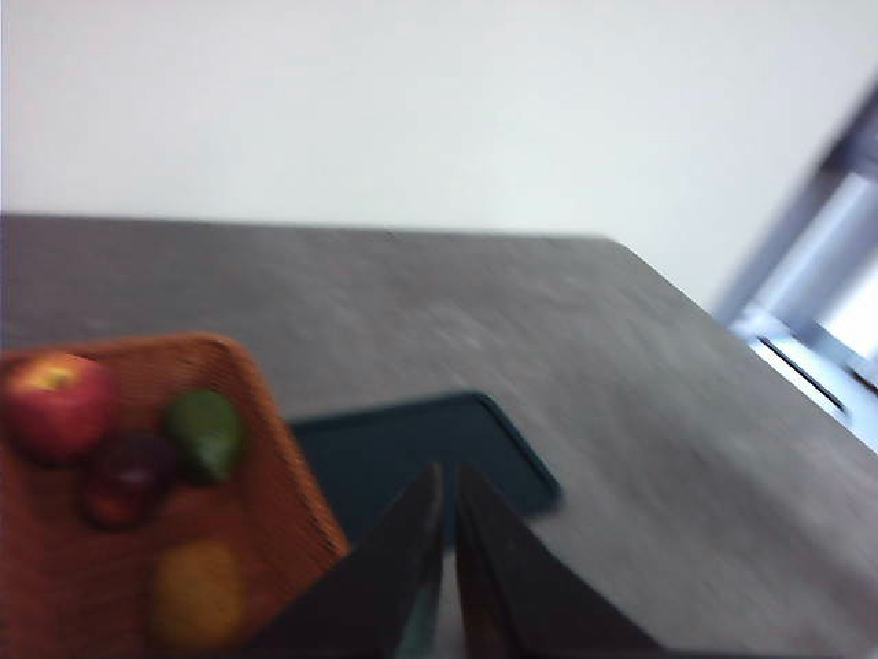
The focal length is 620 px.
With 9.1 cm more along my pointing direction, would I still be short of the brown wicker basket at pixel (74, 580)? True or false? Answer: True
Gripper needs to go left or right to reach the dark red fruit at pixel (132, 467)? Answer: Left
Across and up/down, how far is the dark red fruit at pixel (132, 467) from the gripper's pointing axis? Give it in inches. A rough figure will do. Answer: Left by 8 in, down by 6 in
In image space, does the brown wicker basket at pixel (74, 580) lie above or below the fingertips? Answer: Below
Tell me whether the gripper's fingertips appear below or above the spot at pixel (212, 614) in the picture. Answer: Above
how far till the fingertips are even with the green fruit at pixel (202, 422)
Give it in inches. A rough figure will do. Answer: 12 in
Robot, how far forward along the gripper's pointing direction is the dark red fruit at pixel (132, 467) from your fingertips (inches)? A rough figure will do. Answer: 10 in
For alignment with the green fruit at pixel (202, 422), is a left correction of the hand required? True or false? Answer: True
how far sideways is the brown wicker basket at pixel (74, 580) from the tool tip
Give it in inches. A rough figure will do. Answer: Left by 9 in
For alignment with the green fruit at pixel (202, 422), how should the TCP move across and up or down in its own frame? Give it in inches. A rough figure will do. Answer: Left by 7 in, down by 6 in
